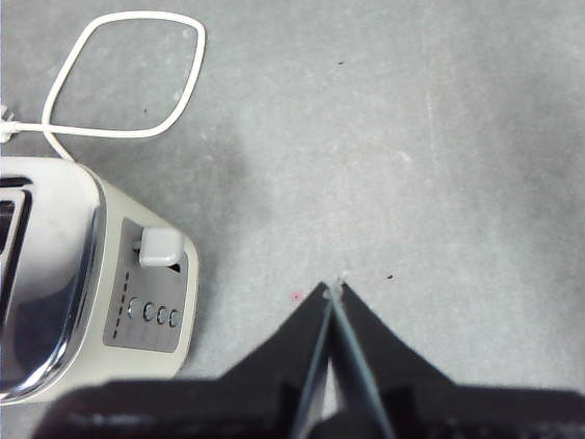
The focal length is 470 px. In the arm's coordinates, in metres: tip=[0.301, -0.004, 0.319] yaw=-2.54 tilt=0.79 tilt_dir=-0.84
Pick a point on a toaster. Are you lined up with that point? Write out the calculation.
Toaster: pixel (73, 285)
Where the gripper would land if it went straight down: (381, 368)
Offset right in the image: about -0.173 m
Offset up in the image: about 0.034 m
Image right, in the arm's axes = (cos(yaw), sin(yaw)) = (cos(-2.54), sin(-2.54)) = (-0.824, -0.566)
Image up, in the arm's axes = (-sin(yaw), cos(yaw)) = (0.566, -0.824)
Move = offset right * image right + offset up * image up = -0.173 * (-0.824, -0.566) + 0.034 * (0.566, -0.824) = (0.162, 0.070) m
Target = tip + move = (0.301, -0.004) + (0.162, 0.070) = (0.463, 0.066) m
Length of the move = sqrt(0.162^2 + 0.070^2) = 0.176 m
Lined up (within 0.02 m)? 0.176 >= 0.02, so no
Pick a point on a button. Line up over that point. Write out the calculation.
Button: pixel (149, 311)
Where the gripper would land if it went straight down: (381, 368)
Offset right in the image: about -0.164 m
Offset up in the image: about 0.031 m
Image right, in the arm's axes = (cos(yaw), sin(yaw)) = (cos(-2.54), sin(-2.54)) = (-0.824, -0.566)
Image up, in the arm's axes = (-sin(yaw), cos(yaw)) = (0.566, -0.824)
Move = offset right * image right + offset up * image up = -0.164 * (-0.824, -0.566) + 0.031 * (0.566, -0.824) = (0.153, 0.067) m
Target = tip + move = (0.301, -0.004) + (0.153, 0.067) = (0.454, 0.063) m
Length of the move = sqrt(0.153^2 + 0.067^2) = 0.167 m
Already lined up (within 0.02 m)? 0.167 >= 0.02, so no
